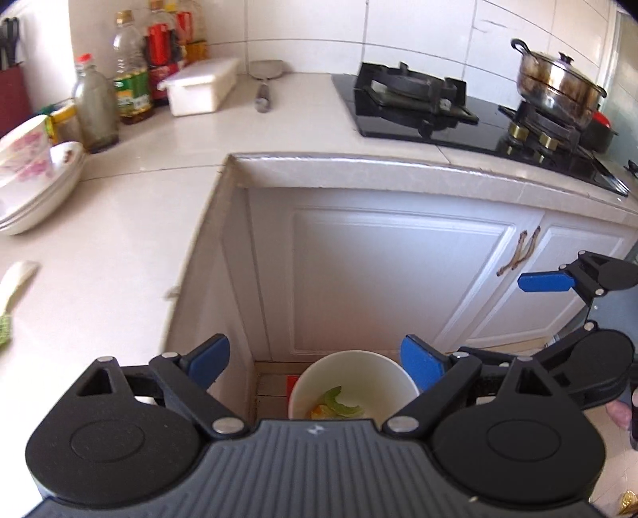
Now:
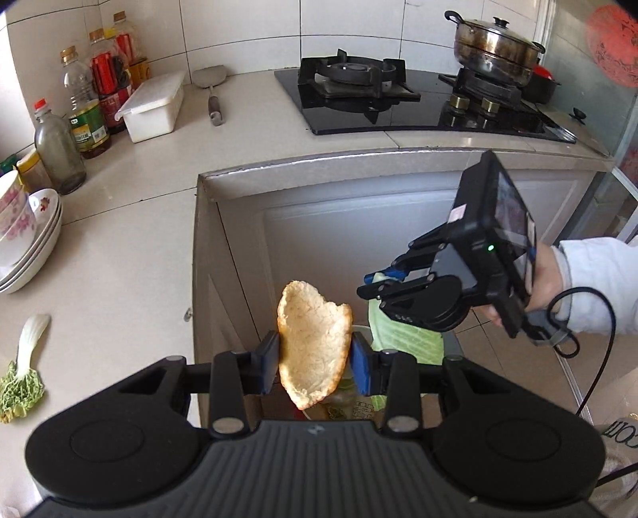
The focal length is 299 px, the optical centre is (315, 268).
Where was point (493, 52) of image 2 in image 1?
[556, 87]
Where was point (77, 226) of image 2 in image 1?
[94, 185]
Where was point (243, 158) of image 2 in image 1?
[280, 146]
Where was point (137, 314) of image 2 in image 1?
[121, 281]
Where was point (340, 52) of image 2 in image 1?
[401, 65]
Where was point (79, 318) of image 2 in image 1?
[64, 274]
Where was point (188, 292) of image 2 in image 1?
[180, 269]
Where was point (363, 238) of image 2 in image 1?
[397, 261]
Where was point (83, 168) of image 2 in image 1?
[116, 130]
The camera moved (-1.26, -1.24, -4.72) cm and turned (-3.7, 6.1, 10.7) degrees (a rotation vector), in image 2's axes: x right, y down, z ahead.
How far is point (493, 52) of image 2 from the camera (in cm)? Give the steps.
Match in image 1: (556, 87)
Lens distortion: too large to triangulate
Estimated depth ≈ 52.6 cm
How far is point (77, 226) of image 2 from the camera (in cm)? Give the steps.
Match in image 1: (94, 185)
Lens distortion: too large to triangulate
Estimated depth ≈ 31.2 cm
